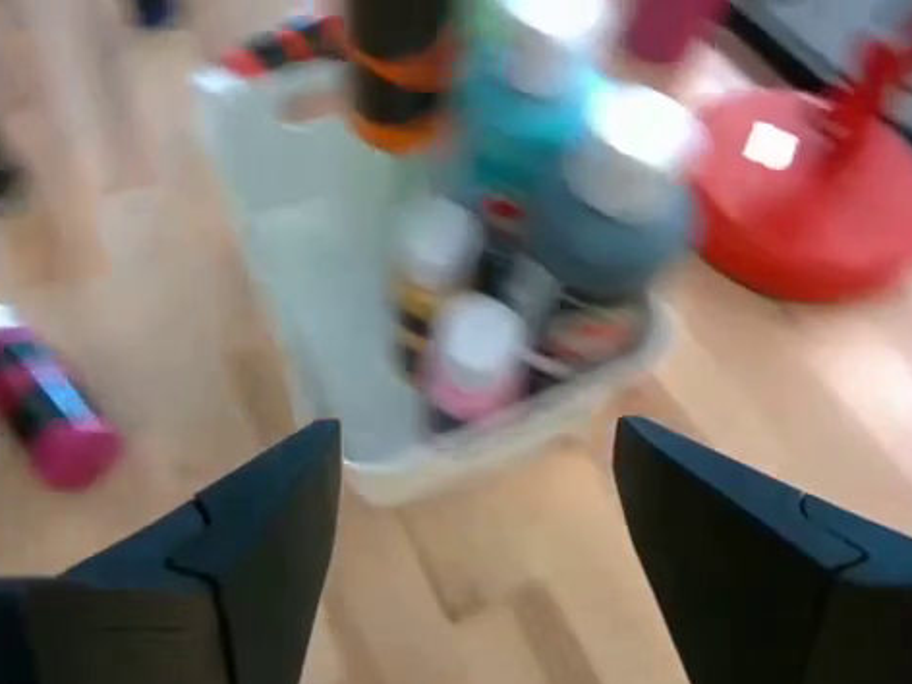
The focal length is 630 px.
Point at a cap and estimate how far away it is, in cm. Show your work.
Position in the image: (627, 163)
Edge pixels: (591, 205), (665, 94)
Size in pixels = sqrt((665 - 591)**2 + (205 - 94)**2) = 133 px
Real size ~ 3.4 cm
Distance from the camera = focal length * real size / size in pixels = 630 * 3.4 / 133 = 16.1 cm
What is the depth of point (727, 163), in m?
0.350
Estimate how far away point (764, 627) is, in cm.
6.9
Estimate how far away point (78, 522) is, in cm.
26.6
